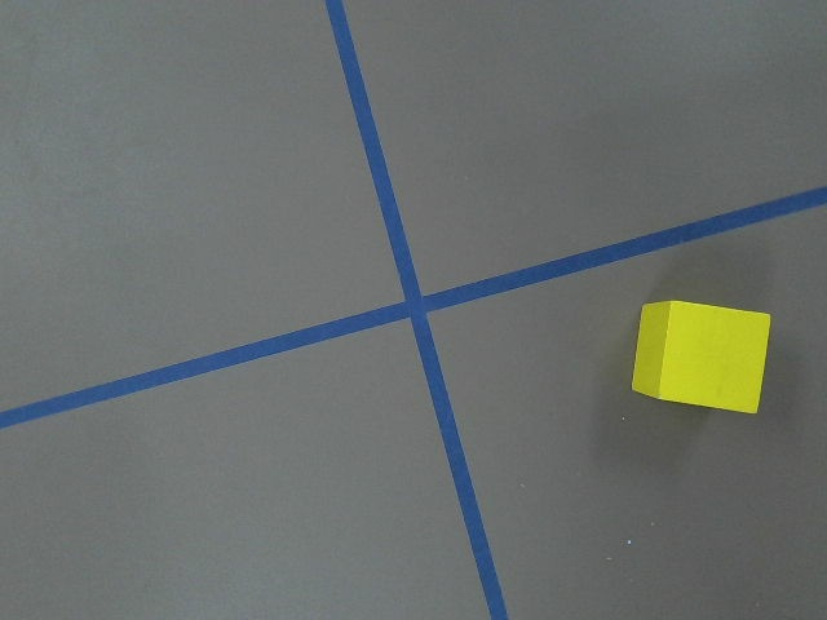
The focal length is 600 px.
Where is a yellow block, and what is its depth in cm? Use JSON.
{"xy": [701, 357], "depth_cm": 30.0}
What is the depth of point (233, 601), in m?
0.37
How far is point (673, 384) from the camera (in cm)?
30.1
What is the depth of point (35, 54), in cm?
38.0
